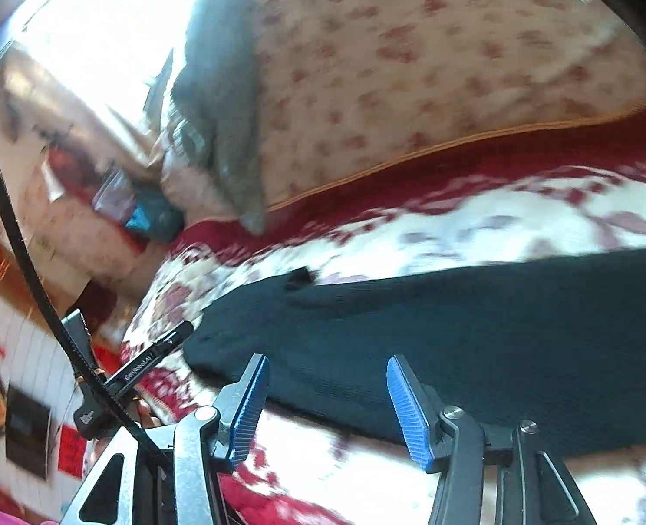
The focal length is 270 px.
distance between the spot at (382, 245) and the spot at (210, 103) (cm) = 48.6
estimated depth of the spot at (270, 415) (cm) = 22.7
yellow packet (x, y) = Yellow packet not visible
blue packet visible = Y
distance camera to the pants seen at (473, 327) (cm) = 13.5
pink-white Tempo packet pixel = Not in frame
